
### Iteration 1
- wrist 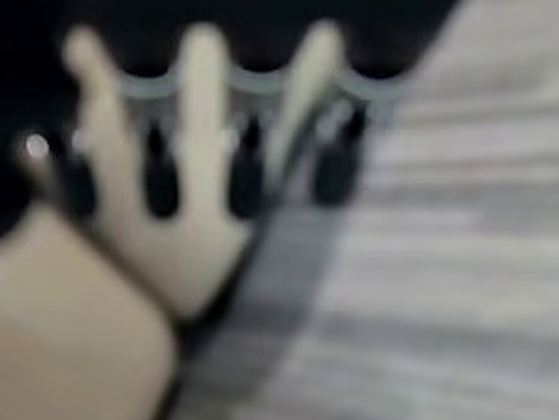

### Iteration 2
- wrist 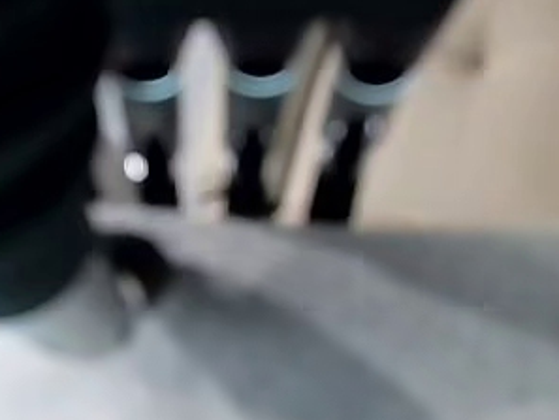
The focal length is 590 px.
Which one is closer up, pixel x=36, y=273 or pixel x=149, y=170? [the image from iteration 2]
pixel x=36, y=273
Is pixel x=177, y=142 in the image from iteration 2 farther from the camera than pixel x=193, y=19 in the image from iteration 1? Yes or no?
yes
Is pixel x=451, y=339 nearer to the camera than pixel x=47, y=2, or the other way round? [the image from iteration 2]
pixel x=47, y=2
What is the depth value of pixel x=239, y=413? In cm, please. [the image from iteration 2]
10.4 cm
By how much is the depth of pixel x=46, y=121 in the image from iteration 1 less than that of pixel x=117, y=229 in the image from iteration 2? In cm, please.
4.3 cm
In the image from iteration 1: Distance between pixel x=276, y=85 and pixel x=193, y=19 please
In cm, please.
4.4 cm
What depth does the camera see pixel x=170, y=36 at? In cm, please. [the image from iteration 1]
8.4 cm
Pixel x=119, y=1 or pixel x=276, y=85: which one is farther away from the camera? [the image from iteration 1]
pixel x=276, y=85
